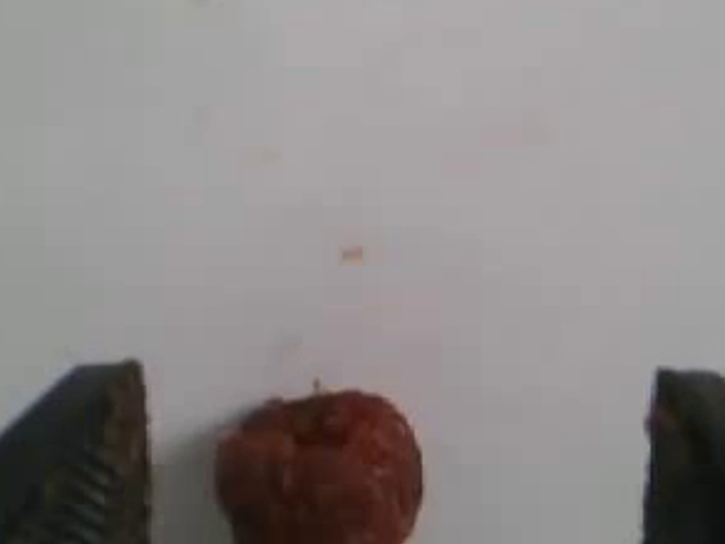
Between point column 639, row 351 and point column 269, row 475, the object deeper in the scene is point column 639, row 351.
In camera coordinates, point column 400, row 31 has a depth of 0.158 m.
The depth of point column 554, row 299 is 0.167 m.
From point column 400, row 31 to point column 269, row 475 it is 0.058 m.
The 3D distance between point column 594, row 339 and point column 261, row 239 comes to 0.048 m.
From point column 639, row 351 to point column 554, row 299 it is 0.014 m.
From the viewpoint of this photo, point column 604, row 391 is 0.171 m away.
